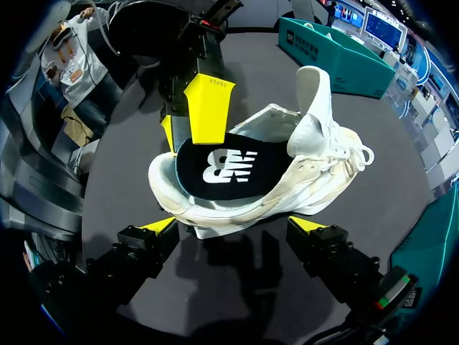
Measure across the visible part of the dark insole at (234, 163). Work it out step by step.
True size: about 5.6 cm
Edge pixels: (234, 134), (234, 198)
Apparent size = 198 - 134 = 64 px
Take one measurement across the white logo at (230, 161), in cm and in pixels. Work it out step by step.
True size: about 2.7 cm
Edge pixels: (230, 149), (230, 181)
Apparent size = 181 - 149 = 32 px
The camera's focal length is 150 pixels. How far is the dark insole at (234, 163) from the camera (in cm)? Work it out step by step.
Distance = focal length * true size / apparent size = 150 * 5.6 / 64 = 13.1 cm
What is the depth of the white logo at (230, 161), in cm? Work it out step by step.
Distance = focal length * true size / apparent size = 150 * 2.7 / 32 = 12.7 cm
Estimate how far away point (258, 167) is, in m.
0.14
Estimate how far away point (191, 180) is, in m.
0.12
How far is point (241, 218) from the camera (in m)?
0.12
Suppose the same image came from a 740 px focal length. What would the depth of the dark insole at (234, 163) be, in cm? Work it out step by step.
Distance = focal length * true size / apparent size = 740 * 5.6 / 64 = 64.8 cm
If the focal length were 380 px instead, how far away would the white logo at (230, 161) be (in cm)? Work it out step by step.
Distance = focal length * true size / apparent size = 380 * 2.7 / 32 = 32.1 cm
